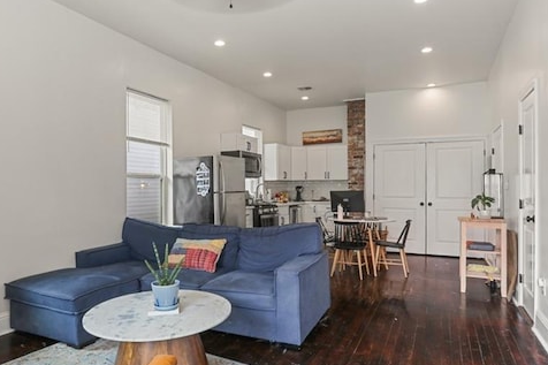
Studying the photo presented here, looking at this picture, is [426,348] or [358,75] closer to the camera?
[426,348]

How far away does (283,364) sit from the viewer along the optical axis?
8.78ft

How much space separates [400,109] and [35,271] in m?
6.51

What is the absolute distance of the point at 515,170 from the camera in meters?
4.43

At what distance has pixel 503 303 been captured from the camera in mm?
4259

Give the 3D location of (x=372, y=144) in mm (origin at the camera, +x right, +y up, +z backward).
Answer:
(1884, 729, -7663)

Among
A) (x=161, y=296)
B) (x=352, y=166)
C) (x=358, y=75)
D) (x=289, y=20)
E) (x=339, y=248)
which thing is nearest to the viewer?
(x=161, y=296)

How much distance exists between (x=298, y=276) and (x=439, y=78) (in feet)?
17.0

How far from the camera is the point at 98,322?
84.8 inches

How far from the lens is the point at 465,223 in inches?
186

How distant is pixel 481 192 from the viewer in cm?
691

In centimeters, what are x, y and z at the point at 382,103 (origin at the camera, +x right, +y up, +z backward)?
(205, 151, -758)

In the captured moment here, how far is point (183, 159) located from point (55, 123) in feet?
6.10

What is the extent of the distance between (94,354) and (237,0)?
9.64 feet

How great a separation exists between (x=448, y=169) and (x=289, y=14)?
451 cm

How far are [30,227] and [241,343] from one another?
2.20m

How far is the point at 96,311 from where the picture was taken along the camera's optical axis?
2.35m

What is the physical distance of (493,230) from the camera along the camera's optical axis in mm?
5729

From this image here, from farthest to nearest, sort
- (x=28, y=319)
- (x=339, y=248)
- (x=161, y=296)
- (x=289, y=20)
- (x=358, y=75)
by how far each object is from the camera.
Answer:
(x=358, y=75) > (x=339, y=248) > (x=289, y=20) > (x=28, y=319) > (x=161, y=296)

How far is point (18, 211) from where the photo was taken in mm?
3271

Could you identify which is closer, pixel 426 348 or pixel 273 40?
pixel 426 348

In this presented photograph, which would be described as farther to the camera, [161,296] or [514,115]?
[514,115]

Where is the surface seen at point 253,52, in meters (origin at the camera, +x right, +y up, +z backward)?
(-0.28, 1.75, -5.22)
